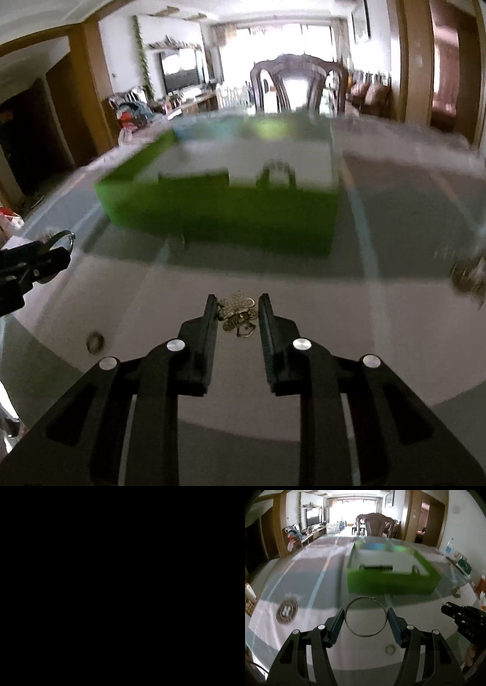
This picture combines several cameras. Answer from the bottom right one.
Pick the nearer of the green open box located at <392, 583> and the point at <333, 558>.

the green open box located at <392, 583>

Along the viewing direction, how far away is the point at <288, 557>? Roughly is fine.

206 centimeters

What is the Euclidean distance between the point at <333, 558> and the point at <438, 603>? Roughly is fine.

44 centimeters

Say the depth of the point at <438, 603>. Roughly is fine.

23 centimeters

